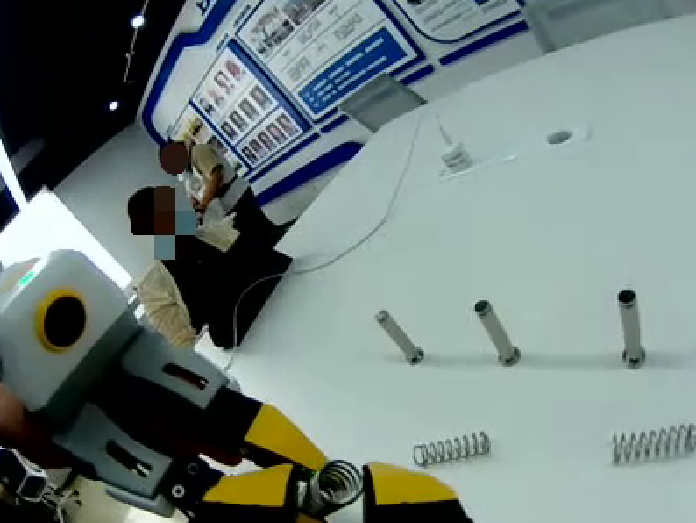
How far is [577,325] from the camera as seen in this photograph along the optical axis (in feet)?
0.74

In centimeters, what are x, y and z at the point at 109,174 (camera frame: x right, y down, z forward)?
(-301.1, -117.8, 391.9)

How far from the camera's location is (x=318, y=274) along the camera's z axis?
59.8 centimetres

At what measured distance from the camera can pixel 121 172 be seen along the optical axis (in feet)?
13.21

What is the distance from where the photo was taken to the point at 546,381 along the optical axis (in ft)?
0.70

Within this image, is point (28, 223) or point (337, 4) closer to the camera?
point (337, 4)

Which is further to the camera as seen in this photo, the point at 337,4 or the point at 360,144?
the point at 360,144

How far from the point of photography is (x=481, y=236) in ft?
1.28

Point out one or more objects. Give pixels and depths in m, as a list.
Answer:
- spring [333, 480]: 0.107 m

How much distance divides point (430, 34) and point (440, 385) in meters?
2.25

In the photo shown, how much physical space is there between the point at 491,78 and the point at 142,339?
3.515 feet

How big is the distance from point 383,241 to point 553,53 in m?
0.77

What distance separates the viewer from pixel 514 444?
0.19 meters

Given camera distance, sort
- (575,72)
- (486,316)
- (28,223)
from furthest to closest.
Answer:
1. (28,223)
2. (575,72)
3. (486,316)

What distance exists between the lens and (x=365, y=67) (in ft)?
7.58

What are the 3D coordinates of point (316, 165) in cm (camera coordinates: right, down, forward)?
(-28.2, -87.7, 329.3)

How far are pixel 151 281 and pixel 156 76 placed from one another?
3454mm

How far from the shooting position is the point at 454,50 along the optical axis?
1916 millimetres
